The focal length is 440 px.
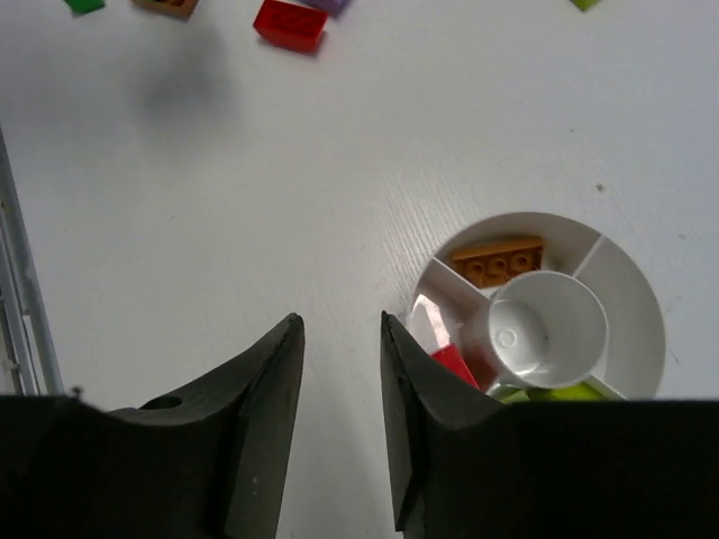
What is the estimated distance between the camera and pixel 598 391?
0.853 feet

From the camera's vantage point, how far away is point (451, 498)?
60mm

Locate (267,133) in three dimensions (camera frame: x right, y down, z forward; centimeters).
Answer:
(-8.4, -13.1, 40.1)

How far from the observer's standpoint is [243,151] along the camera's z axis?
40.0 centimetres

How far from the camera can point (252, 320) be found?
1.201ft

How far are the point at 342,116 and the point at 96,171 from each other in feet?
0.778

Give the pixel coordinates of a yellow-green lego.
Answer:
(551,392)

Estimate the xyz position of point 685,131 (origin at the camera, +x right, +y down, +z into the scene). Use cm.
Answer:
(27.4, -12.1, 36.5)

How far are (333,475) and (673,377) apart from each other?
26.8cm

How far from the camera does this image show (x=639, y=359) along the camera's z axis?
267 mm

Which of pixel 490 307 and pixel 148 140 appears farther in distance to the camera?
pixel 148 140

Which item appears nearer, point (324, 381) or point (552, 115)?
point (324, 381)

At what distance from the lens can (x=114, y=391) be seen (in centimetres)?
36.5

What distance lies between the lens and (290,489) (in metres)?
0.336

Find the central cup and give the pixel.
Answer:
(547, 326)

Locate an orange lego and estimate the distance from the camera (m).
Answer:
[497,261], 0.313 m

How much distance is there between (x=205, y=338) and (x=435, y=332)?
19.0 cm

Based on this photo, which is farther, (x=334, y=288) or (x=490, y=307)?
(x=334, y=288)

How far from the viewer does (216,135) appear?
40.6 cm

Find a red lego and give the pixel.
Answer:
(455, 362)
